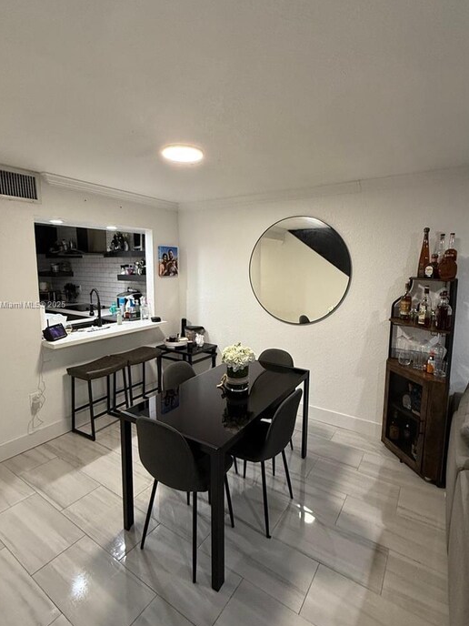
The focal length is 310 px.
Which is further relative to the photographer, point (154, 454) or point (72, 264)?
point (72, 264)

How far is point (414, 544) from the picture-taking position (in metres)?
1.84

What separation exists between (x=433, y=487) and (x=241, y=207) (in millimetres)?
3022

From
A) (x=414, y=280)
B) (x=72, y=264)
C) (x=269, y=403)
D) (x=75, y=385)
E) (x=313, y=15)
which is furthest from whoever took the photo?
(x=72, y=264)

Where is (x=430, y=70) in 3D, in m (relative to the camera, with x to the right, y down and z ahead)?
(0.73, -0.91, 1.14)

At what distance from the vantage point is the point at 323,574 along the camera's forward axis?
166 centimetres

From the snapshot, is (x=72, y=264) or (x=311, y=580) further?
(x=72, y=264)

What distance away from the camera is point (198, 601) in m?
1.53

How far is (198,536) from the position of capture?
1889 millimetres

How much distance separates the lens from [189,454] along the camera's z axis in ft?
4.87

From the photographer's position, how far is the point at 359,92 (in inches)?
51.0

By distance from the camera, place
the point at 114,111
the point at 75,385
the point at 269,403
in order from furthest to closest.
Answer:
the point at 75,385
the point at 269,403
the point at 114,111

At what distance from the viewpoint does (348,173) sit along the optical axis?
2497 mm

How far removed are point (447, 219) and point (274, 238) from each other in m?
1.51

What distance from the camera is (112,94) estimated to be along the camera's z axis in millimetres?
1345

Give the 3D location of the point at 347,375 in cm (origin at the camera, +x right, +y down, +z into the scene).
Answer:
(110, 60, 304)

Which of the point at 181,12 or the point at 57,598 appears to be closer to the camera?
the point at 181,12

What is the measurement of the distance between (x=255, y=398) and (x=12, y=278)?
214 centimetres

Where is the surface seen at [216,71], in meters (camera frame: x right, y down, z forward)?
(-0.07, -0.93, 1.18)

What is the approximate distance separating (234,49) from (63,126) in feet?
3.72

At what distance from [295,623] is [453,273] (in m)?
2.28

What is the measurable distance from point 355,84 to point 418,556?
2.39 meters

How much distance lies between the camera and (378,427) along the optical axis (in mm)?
2917
